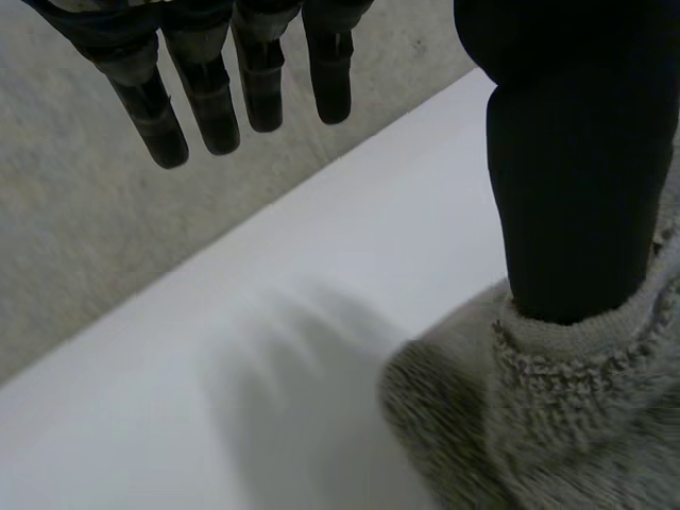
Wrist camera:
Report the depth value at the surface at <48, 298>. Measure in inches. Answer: 17.1 in
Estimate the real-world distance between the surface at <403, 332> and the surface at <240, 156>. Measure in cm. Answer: 34.0 cm
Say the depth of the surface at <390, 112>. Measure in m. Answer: 0.595 m
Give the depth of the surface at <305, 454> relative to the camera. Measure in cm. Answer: 21.5 cm
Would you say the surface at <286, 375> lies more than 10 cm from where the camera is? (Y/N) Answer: Y
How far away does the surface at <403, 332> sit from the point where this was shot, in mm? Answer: 254 mm
